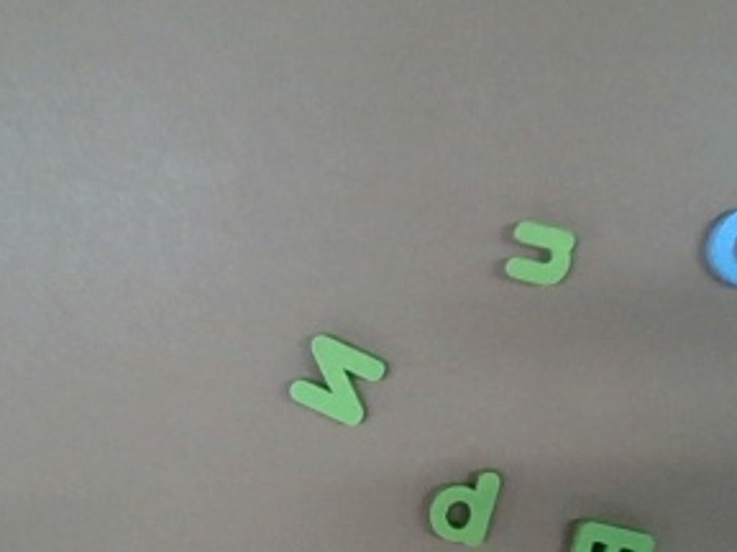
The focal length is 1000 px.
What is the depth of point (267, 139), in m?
0.401
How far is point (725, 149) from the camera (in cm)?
39.7
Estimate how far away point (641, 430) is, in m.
0.411
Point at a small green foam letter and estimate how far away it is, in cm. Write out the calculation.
Pixel: (341, 361)
Opposite edges: (322, 412), (353, 347)
Span in pixels = sqrt((353 - 322)**2 + (412 - 347)**2) = 72 px
Real span ~ 2.9 cm
Depth = focal length * real span / span in pixels = 1000 * 2.9 / 72 = 40.3 cm
